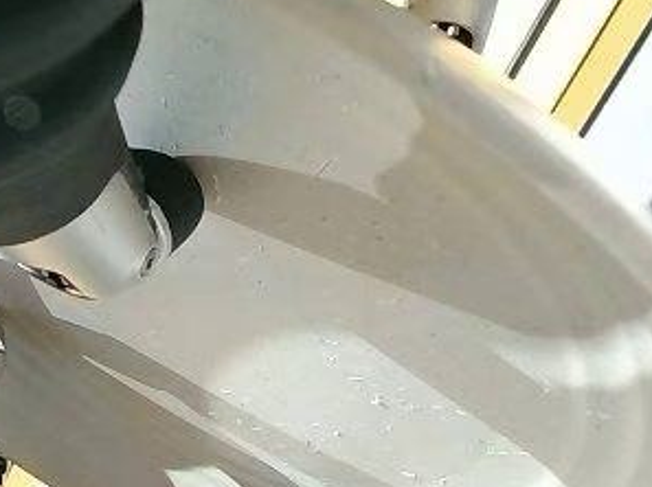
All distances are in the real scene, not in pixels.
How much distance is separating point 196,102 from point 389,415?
0.09 metres

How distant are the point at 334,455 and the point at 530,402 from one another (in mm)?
63

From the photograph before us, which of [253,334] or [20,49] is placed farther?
[253,334]

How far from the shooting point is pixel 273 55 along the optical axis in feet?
0.30

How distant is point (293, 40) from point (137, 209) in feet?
0.11

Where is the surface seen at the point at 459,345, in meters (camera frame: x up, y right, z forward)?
(-0.020, 0.025, 0.138)

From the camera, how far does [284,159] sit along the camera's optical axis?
0.12 metres

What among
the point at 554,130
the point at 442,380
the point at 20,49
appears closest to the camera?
the point at 20,49

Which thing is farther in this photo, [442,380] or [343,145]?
[442,380]

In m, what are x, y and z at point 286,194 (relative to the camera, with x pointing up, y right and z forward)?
(0.009, -0.007, 0.124)

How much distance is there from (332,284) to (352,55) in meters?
0.07

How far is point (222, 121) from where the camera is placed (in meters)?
0.11

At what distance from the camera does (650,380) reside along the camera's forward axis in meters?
0.11

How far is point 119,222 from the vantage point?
90mm

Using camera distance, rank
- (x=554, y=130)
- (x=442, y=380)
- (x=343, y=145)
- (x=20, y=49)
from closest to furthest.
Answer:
(x=20, y=49)
(x=554, y=130)
(x=343, y=145)
(x=442, y=380)

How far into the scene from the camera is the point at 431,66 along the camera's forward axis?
0.07 meters

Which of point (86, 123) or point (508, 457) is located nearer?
point (86, 123)

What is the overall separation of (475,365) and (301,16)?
0.294ft

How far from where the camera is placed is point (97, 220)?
86 millimetres

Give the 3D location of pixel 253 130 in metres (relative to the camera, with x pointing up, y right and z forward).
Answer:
(0.018, -0.012, 0.113)

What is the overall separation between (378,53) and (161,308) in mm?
108

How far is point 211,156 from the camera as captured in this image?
122mm

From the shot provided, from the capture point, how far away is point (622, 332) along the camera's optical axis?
0.346 ft
